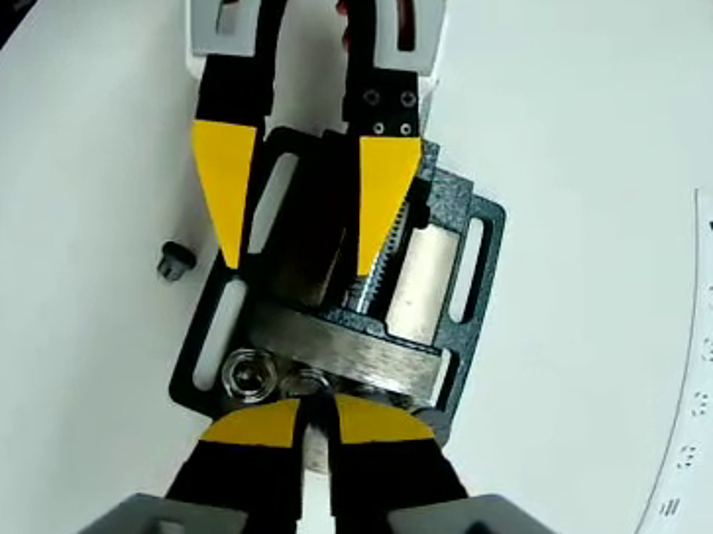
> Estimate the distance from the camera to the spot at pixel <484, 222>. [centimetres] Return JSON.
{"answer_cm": 22.2}
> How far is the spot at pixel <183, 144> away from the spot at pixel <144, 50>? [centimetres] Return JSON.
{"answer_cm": 8.0}
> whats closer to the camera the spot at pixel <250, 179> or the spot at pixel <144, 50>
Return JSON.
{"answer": "spot at pixel <250, 179>"}
